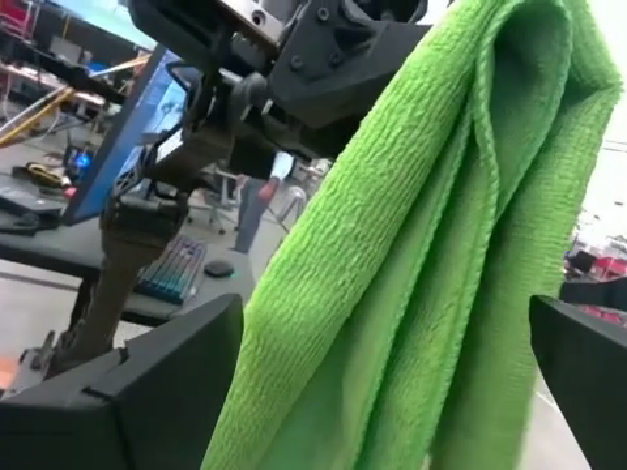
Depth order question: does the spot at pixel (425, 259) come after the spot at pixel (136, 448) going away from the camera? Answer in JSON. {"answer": true}
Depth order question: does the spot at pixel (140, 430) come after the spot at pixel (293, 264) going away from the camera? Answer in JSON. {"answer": false}
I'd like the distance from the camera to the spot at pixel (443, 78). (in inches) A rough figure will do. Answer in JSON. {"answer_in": 4}
